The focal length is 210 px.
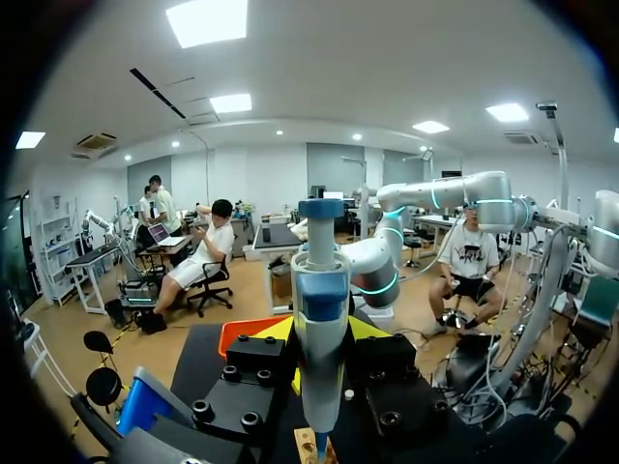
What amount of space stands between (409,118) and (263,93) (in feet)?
8.524

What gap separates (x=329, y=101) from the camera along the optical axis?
2.647 metres

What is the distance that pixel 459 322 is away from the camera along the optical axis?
5.245 feet

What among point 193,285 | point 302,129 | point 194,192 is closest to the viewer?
point 193,285

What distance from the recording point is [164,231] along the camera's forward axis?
208.6 centimetres

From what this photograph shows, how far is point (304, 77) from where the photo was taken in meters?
1.875

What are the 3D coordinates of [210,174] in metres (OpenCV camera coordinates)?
(-2.770, -1.724, 4.525)

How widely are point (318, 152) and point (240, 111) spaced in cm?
281.4

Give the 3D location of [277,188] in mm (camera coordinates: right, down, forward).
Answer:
(-1067, -1355, 5068)

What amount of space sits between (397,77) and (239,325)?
278.2 centimetres

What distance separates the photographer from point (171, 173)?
13.602 feet

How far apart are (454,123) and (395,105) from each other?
1363mm

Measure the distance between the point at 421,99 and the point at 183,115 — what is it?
11.901ft

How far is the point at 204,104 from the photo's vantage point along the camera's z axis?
212.0 cm

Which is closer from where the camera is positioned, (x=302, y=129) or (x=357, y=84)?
(x=357, y=84)

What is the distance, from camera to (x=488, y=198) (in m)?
0.415

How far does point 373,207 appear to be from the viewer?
16.702 ft

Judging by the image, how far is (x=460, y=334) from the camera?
1.422 meters

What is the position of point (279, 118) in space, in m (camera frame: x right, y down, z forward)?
(-0.714, -2.219, 3.161)

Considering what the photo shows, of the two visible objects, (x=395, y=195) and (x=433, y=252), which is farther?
(x=433, y=252)

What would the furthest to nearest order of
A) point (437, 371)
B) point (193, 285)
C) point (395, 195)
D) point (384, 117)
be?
point (384, 117) > point (193, 285) > point (437, 371) > point (395, 195)

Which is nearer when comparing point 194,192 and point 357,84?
point 357,84

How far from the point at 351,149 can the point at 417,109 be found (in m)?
2.924
